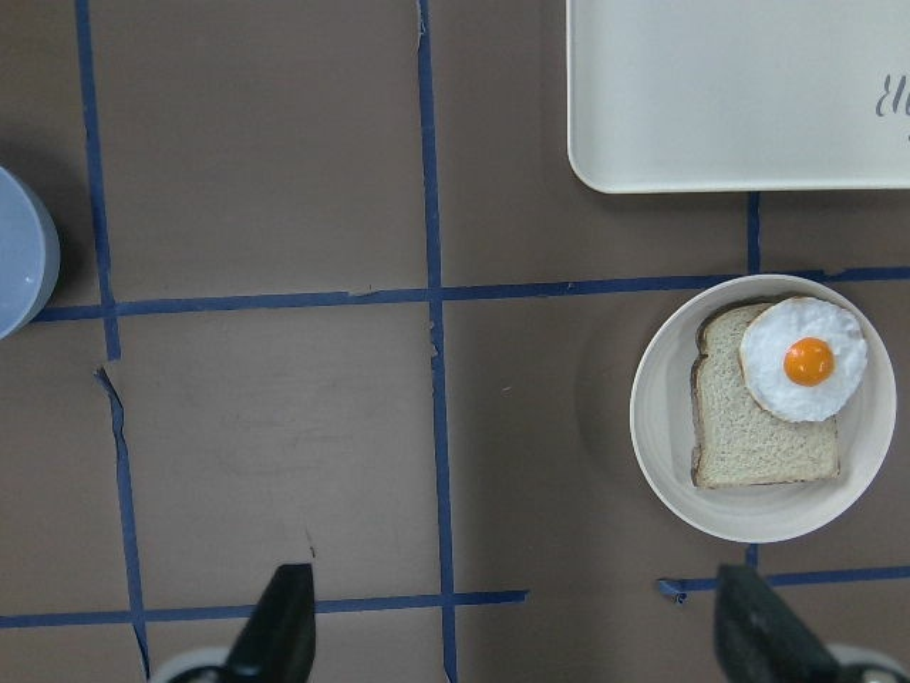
Looking at the picture, is the bread to the right or to the left of the fingertips?
right
If the goal is alignment with the plate at (x=778, y=511), is the correct sideways move for the gripper right or left?
right
